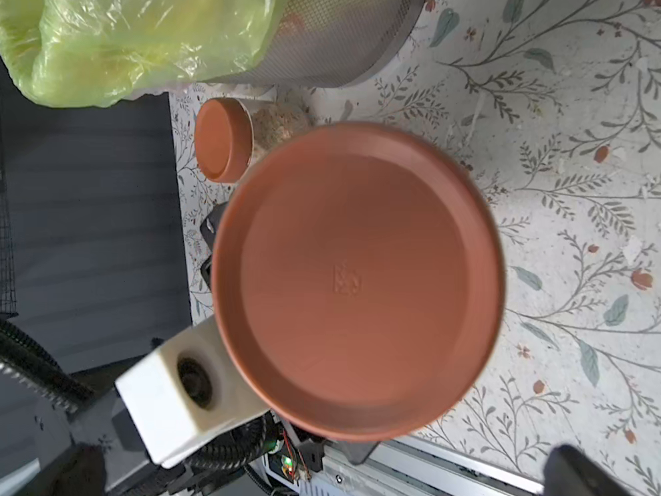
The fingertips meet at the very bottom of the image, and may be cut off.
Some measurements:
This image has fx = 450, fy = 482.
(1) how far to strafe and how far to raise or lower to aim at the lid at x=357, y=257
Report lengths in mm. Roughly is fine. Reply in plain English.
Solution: For a straight-on approach to the lid at x=357, y=257, shift the end effector 7 mm to the right and 25 mm up.
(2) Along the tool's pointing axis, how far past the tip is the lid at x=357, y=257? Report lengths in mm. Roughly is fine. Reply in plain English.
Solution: In the pointing direction, the distance still to close between the jaws and the lid at x=357, y=257 is 41 mm.
